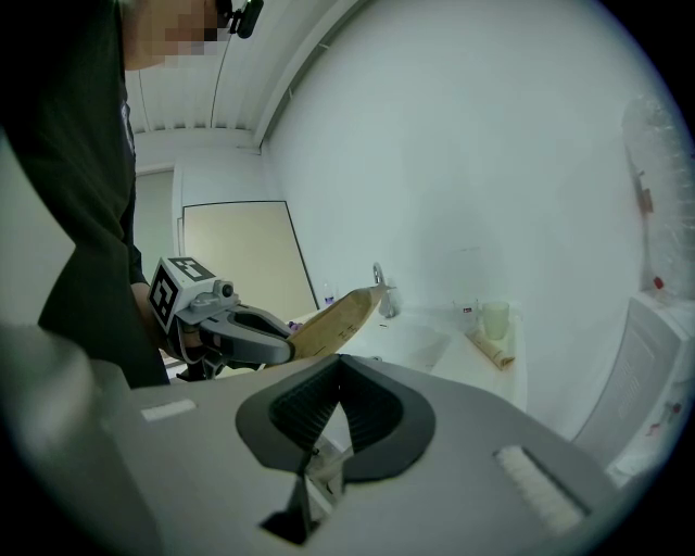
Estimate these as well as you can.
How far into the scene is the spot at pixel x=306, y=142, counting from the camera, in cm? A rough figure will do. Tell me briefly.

106 centimetres or so.

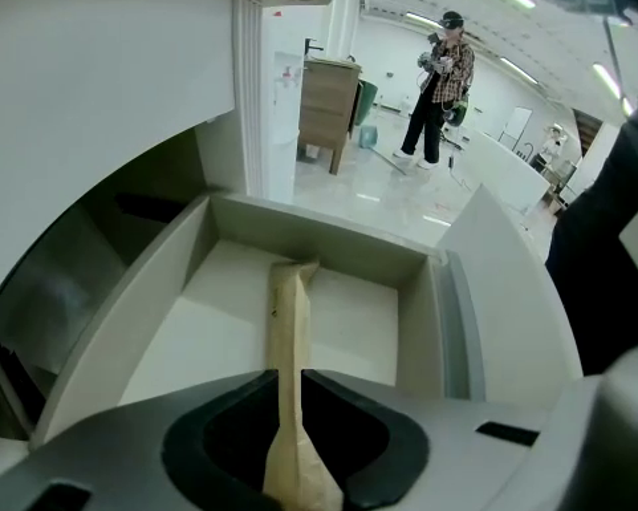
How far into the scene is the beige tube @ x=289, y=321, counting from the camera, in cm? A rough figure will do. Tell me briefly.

15 centimetres or so.

